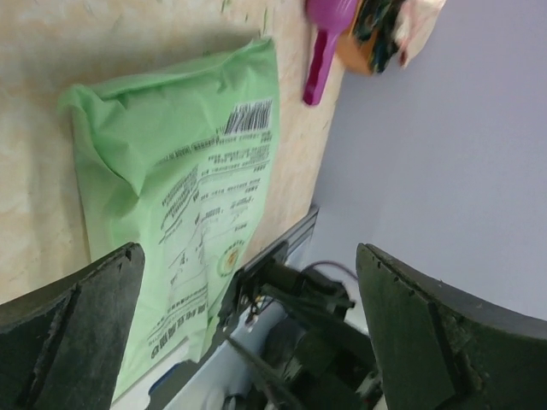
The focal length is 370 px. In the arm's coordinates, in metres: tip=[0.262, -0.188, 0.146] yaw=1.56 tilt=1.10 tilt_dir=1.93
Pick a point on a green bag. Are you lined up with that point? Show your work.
Green bag: pixel (175, 125)
Spot straight below the gripper: (33, 178)
Error right in the image ≈ 0.061 m
Error up in the image ≈ 0.021 m
Image right, in the arm's axes = (cos(yaw), sin(yaw)) = (cos(1.56), sin(1.56)) = (0.011, 1.000)
Image up, in the arm's axes = (-sin(yaw), cos(yaw)) = (-1.000, 0.011)
Move = error right * image right + error up * image up = 0.061 * (0.011, 1.000) + 0.021 * (-1.000, 0.011) = (-0.020, 0.061) m
New position = tip + move = (0.262, -0.188) + (-0.020, 0.061) = (0.242, -0.127) m
Distance to move = sqrt((-0.020)^2 + 0.061^2) = 0.064 m
Lined up (within 0.02 m)? 0.064 >= 0.02, so no
